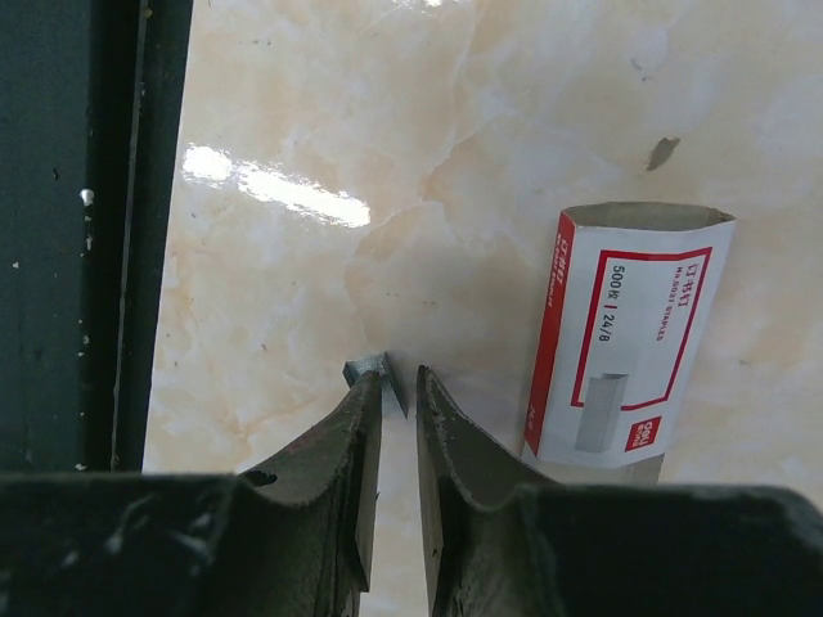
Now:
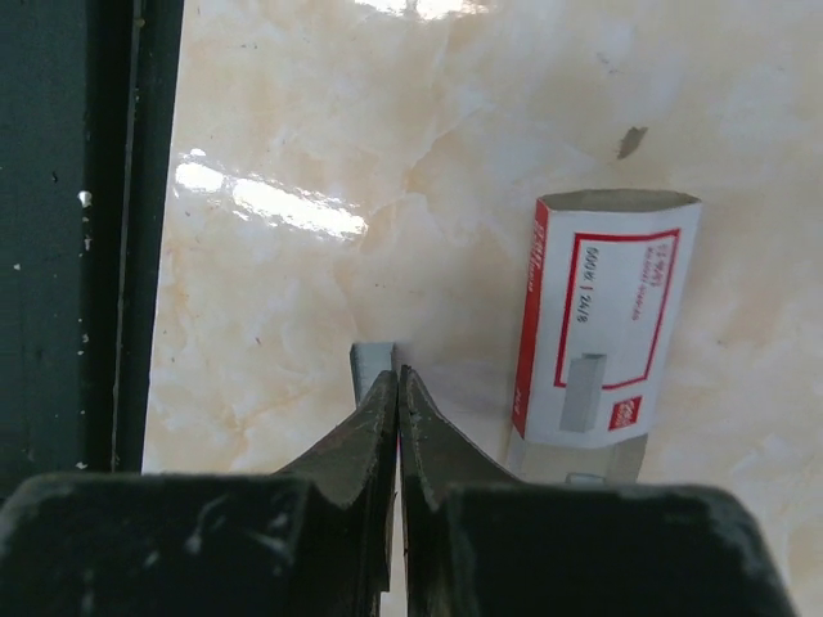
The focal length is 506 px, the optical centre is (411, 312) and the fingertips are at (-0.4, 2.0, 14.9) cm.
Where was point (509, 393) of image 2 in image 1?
[523, 410]
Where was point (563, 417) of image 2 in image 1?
[579, 436]
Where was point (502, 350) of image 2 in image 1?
[517, 366]
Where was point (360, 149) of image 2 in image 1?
[376, 153]
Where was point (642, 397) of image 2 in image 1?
[661, 418]
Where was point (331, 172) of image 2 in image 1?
[344, 176]
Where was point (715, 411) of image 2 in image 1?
[734, 432]
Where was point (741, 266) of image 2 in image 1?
[770, 285]
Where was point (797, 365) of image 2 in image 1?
out of view
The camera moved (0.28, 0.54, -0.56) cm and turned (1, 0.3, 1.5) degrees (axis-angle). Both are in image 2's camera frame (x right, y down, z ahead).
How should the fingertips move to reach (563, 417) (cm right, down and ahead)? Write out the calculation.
Match in image 1: (579, 436)
Lens distortion: small
Corrected for the turn = (579, 436) rotated by (-1, -0.3, -1.5) degrees = (580, 441)
Shift in y = 441 - 417 = 24 px
Pixels from centre = 441 - 312 = 129 px
Depth = (focal length * move down - pixels from centre * move ahead) / shift = (506 * 0.54 - 129 * (-0.56)) / 24 = (273.24 - (-72.24)) / 24 = 345.48 / 24 = 14.4 cm
Right of the camera = (x - centre x) * depth / focal length = (563 - 411) * 14.4 / 506 = 4.3 cm
Down from the camera = (y - centre y) * depth / focal length = (417 - 312) * 14.4 / 506 = 3.0 cm
Offset = (right, down, depth) - fingertips = (4.3, 3.0, 14.4) - (-0.4, 2.0, 14.9) = (4.7, 1.0, -0.5) cm
If I closed now, would that point be between the fingertips? maybe
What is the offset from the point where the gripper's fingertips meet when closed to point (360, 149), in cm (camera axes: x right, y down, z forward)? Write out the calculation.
Match in image 1: (376, 153)
Lens distortion: small
Corrected for the turn = (376, 153) rotated by (-1, -0.3, -1.5) degrees = (370, 164)
Shift in y = 164 - 149 = 15 px
Pixels from centre = 164 - 312 = -148 px
Depth = (focal length * move down - pixels from centre * move ahead) / shift = (506 * 0.54 - (-148) * (-0.56)) / 15 = (273.24 - 82.88) / 15 = 190.36 / 15 = 12.7 cm
Right of the camera = (x - centre x) * depth / focal length = (360 - 411) * 12.7 / 506 = -1.3 cm
Down from the camera = (y - centre y) * depth / focal length = (149 - 312) * 12.7 / 506 = -4.1 cm
Offset = (right, down, depth) - fingertips = (-1.3, -4.1, 12.7) - (-0.4, 2.0, 14.9) = (-0.9, -6.1, -2.2) cm
If I closed now, would that point be between the fingertips? no
